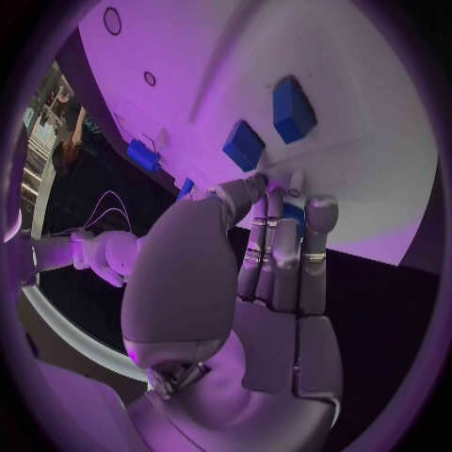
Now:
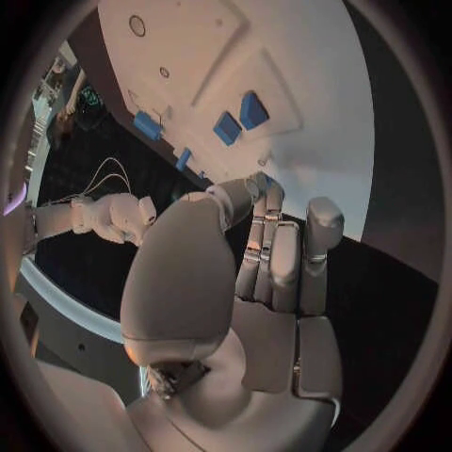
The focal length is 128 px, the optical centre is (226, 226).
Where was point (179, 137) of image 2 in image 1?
[179, 165]
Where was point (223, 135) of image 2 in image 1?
[239, 156]
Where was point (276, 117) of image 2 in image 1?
[327, 121]
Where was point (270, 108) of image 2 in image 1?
[318, 105]
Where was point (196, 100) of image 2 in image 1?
[195, 110]
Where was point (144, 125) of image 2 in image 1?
[139, 155]
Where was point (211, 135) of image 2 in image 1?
[219, 158]
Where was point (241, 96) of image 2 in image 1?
[271, 88]
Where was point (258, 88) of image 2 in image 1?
[300, 73]
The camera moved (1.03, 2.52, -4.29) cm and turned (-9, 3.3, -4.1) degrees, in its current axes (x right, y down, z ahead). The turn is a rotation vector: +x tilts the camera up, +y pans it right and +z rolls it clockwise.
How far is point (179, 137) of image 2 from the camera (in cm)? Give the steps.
In image 1: (179, 165)
Lens distortion: too large to triangulate
Depth by eye ≈ 22.1 cm
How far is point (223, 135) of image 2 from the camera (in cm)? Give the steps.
In image 1: (239, 156)
Lens distortion: too large to triangulate
Depth by eye ≈ 10.9 cm
